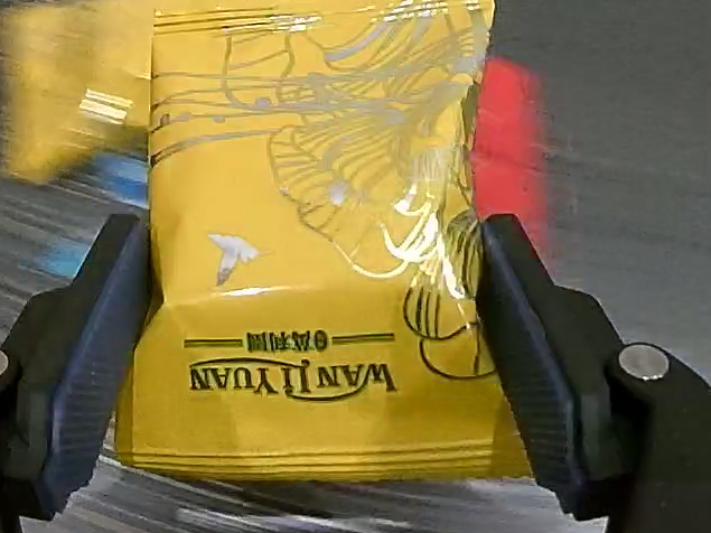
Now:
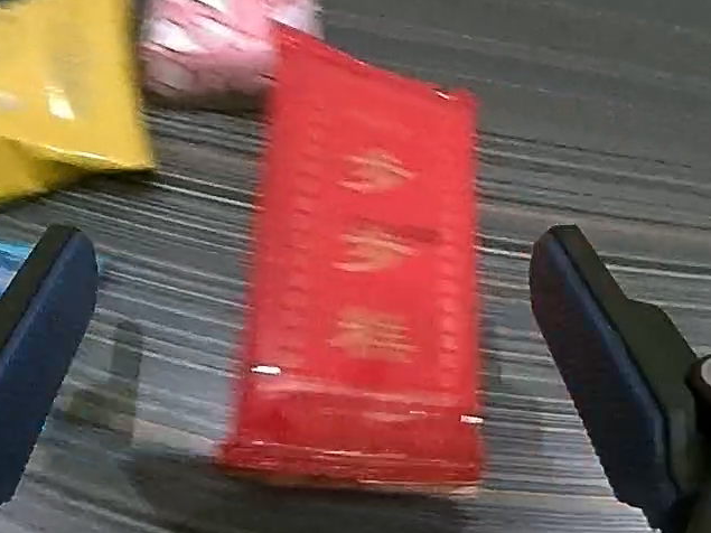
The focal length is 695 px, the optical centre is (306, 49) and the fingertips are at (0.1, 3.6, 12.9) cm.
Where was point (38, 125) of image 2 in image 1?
[191, 73]
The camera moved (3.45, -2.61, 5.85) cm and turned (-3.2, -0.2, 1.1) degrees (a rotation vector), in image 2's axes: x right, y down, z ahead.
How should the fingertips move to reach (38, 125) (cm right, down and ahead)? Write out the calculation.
Same point in image 1: (191, 73)
Lens distortion: too large to triangulate
Depth by eye ~ 18.0 cm
Right of the camera ~ -7.3 cm
Down from the camera ~ 2.1 cm
From the fingertips = (right, down, depth) - fingertips = (-7.3, 2.1, 18.0) - (0.1, 3.6, 12.9) = (-7.4, -1.5, 5.1) cm
Between the fingers? no
